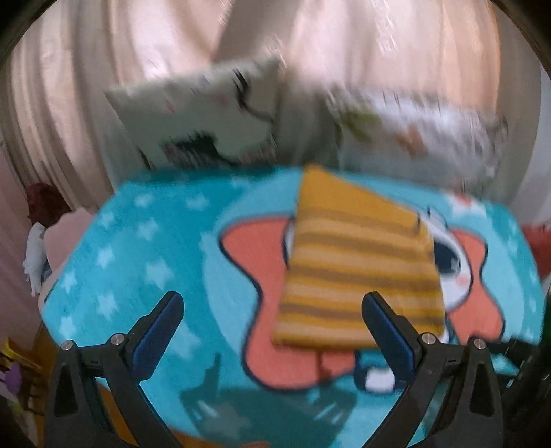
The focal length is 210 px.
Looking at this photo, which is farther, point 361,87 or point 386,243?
point 361,87

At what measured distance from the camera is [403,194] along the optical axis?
15.67 inches

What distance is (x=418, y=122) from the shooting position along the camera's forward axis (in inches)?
12.13

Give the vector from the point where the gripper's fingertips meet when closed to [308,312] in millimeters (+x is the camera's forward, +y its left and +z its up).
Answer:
(73, -36, -51)

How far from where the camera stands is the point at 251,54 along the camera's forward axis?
0.295 meters

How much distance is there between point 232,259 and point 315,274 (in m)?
0.139

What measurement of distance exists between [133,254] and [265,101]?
1.180ft

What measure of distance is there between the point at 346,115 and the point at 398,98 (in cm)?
13.0

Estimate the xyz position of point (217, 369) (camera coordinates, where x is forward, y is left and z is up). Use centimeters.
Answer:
(20.1, 6.5, -16.4)

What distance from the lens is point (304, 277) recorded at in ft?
0.740

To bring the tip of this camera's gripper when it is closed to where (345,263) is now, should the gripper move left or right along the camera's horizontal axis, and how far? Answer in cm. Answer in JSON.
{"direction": "right", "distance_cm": 8.3}

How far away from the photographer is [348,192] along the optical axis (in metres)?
0.331

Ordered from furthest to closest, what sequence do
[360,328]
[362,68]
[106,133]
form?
[106,133]
[362,68]
[360,328]

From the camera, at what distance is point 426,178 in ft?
1.266

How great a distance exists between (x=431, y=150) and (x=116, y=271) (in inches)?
26.07

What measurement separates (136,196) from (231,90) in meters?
0.347

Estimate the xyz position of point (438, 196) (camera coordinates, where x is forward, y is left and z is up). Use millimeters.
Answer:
(388, -395, 79)

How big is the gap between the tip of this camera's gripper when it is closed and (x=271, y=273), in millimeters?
165

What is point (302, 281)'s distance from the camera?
22.3cm

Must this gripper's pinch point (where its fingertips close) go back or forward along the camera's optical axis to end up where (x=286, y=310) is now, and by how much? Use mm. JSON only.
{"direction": "forward", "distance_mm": 79}

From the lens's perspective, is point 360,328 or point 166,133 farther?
point 166,133

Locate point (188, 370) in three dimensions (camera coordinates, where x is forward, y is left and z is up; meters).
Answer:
(0.199, 0.101, -0.170)

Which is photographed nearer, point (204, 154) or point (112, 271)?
point (112, 271)

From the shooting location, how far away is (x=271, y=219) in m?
0.367

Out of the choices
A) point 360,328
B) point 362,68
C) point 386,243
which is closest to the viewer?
point 360,328

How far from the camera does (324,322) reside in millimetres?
197

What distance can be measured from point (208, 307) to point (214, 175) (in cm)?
31.1
